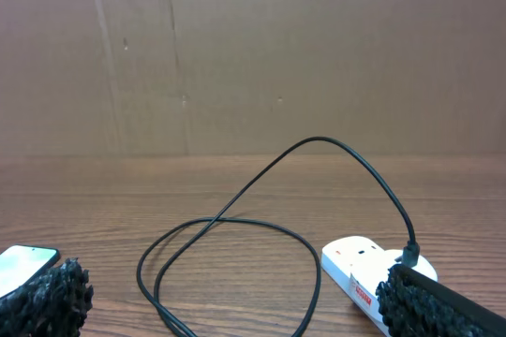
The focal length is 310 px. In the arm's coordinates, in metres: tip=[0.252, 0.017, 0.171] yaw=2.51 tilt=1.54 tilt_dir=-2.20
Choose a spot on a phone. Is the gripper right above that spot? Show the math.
Phone: pixel (19, 265)
Going straight down, the gripper lands: below the picture
Offset right in the picture ~ -0.269 m
Offset up in the picture ~ 0.196 m
Picture right, in the arm's axes = (cos(yaw), sin(yaw)) = (cos(2.51), sin(2.51)) = (-0.807, 0.590)
Picture up, in the arm's axes = (-sin(yaw), cos(yaw)) = (-0.590, -0.807)
Move = offset right * picture right + offset up * picture up = -0.269 * (-0.807, 0.590) + 0.196 * (-0.590, -0.807) = (0.101, -0.317) m
Target = tip + move = (0.252, 0.017) + (0.101, -0.317) = (0.353, -0.300) m
Length of the move = sqrt(0.101**2 + (-0.317)**2) = 0.333 m
Lined up (within 0.02 m)? 0.333 >= 0.02, so no
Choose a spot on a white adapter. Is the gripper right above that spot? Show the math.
White adapter: pixel (360, 252)
Going straight down, the gripper lands: below the picture
Offset right in the picture ~ 0.121 m
Offset up in the picture ~ 0.182 m
Picture right, in the arm's axes = (cos(yaw), sin(yaw)) = (cos(2.51), sin(2.51)) = (-0.807, 0.590)
Picture up, in the arm's axes = (-sin(yaw), cos(yaw)) = (-0.590, -0.807)
Move = offset right * picture right + offset up * picture up = 0.121 * (-0.807, 0.590) + 0.182 * (-0.590, -0.807) = (-0.205, -0.075) m
Target = tip + move = (0.252, 0.017) + (-0.205, -0.075) = (0.047, -0.058) m
Length of the move = sqrt((-0.205)**2 + (-0.075)**2) = 0.218 m
Lined up (within 0.02 m)? 0.218 >= 0.02, so no
